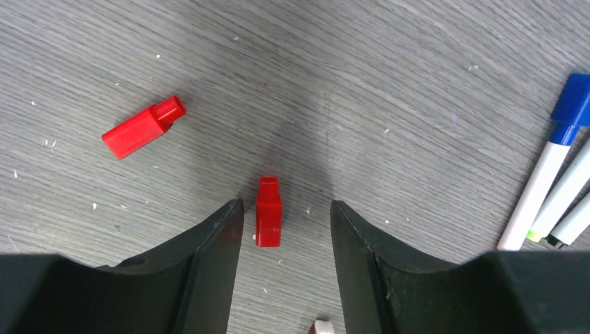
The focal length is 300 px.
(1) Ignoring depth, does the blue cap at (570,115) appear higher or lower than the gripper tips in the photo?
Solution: higher
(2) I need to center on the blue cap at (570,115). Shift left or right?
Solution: right
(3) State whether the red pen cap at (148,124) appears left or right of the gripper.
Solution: left
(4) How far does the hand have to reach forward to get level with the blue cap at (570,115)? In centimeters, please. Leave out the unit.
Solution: 2.8
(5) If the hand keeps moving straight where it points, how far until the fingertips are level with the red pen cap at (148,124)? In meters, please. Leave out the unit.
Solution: 0.009
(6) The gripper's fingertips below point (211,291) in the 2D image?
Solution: no
